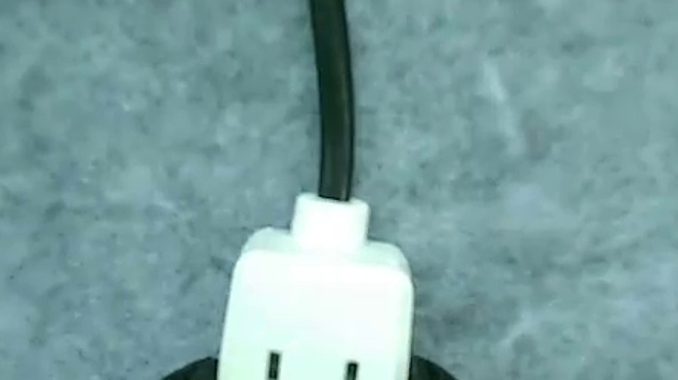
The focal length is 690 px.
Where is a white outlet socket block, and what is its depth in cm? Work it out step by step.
Pixel: (316, 327)
Edges: (220, 352), (408, 379)
Apparent size = √((408 - 220)² + (379 - 352)²) = 190 px
Physical size ≈ 3.0 cm
Depth = focal length × physical size / apparent size = 690 × 3.0 / 190 = 10.9 cm
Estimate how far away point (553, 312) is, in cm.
12.0
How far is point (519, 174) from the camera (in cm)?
11.3
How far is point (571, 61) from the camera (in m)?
0.107
